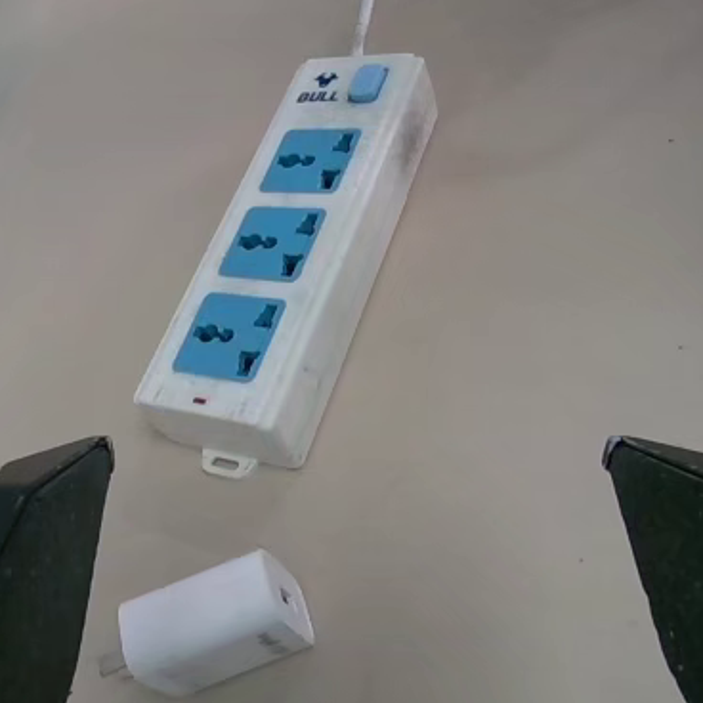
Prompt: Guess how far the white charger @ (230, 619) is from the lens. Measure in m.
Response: 0.198 metres

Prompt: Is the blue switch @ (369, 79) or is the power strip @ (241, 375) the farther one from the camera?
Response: the blue switch

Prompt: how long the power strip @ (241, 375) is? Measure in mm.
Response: 172 millimetres

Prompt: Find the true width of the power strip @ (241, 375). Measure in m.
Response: 0.059 metres

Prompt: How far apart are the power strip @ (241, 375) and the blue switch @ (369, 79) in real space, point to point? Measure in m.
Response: 0.129 metres

